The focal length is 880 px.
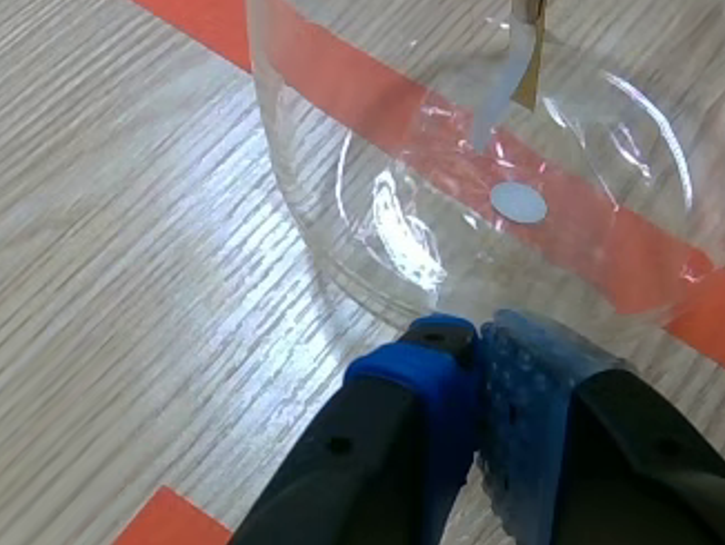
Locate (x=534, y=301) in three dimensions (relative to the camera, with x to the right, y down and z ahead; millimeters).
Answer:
(34, 6, 169)

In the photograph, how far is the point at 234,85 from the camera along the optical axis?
0.673 feet

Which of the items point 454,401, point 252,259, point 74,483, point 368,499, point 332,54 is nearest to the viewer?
point 368,499

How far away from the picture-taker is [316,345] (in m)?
0.170

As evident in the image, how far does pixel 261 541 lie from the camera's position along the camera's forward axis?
9.3cm

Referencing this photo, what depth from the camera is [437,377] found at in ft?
0.435

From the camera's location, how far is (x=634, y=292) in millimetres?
168

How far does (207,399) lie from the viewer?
16.6 cm

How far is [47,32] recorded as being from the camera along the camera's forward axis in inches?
8.64

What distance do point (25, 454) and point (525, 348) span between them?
0.313ft

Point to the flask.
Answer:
(548, 32)

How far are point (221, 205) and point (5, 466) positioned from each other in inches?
2.63

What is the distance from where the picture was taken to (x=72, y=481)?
16.1 cm

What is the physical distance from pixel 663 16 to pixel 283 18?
90mm

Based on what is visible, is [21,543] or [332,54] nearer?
[21,543]

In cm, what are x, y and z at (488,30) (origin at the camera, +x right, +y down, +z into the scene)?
(2.9, -5.6, 20.4)

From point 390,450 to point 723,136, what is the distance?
116 millimetres

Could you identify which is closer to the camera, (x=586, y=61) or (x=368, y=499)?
(x=368, y=499)
